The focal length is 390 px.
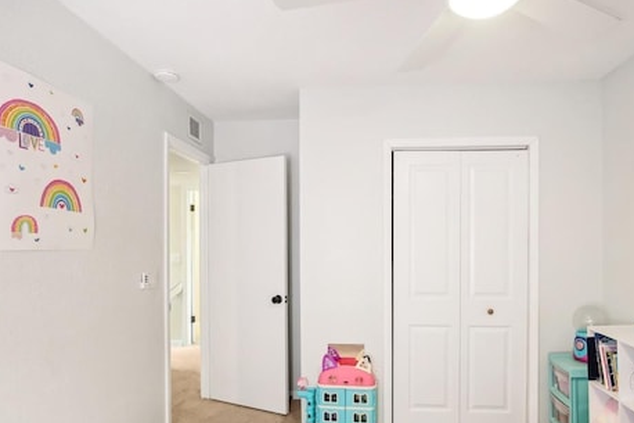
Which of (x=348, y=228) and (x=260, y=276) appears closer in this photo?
(x=348, y=228)

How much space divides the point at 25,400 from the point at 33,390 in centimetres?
4

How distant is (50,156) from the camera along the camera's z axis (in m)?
1.82

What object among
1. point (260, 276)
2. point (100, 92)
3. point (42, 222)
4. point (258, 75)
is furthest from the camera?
point (260, 276)

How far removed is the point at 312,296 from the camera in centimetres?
270

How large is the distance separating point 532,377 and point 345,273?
4.76ft

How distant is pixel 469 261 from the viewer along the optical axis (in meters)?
2.60

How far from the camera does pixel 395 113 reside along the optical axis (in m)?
2.72

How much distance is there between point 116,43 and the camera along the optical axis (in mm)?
2264

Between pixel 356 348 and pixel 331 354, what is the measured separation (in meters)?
0.20

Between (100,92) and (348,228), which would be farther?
(348,228)

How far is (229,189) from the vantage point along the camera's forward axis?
339cm

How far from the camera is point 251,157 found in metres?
3.64

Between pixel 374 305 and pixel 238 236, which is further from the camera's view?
pixel 238 236

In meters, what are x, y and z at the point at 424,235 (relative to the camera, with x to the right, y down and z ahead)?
(0.75, 0.17, 2.64)

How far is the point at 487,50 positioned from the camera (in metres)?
2.22

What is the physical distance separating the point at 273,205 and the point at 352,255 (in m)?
0.86

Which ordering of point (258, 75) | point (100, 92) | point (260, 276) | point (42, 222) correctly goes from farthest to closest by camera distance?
point (260, 276) → point (258, 75) → point (100, 92) → point (42, 222)

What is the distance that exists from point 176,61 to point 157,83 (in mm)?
342

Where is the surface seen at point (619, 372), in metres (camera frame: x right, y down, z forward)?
(1.50, 0.79, 1.76)

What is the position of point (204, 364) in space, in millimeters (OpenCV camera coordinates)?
(-988, 1353, 3391)

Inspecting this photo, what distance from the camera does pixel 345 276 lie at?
2.68 m

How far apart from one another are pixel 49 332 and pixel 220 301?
1.65m
